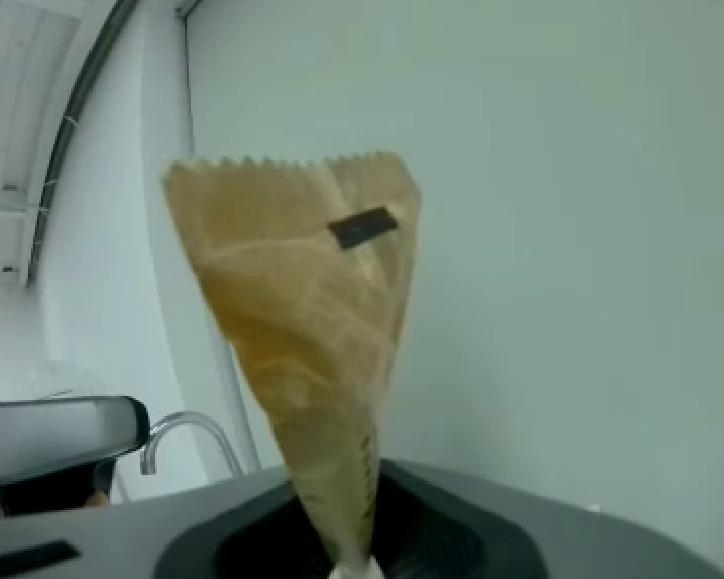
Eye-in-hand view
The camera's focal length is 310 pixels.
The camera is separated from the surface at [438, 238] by 487 mm.
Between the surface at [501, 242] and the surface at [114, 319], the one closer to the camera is the surface at [501, 242].
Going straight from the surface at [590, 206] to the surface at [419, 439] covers 469 mm.
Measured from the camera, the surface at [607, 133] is 348 mm away.
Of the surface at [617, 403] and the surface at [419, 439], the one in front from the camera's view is the surface at [617, 403].
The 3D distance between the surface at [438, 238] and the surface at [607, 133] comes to 305 mm.
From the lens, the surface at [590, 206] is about 367 mm away.
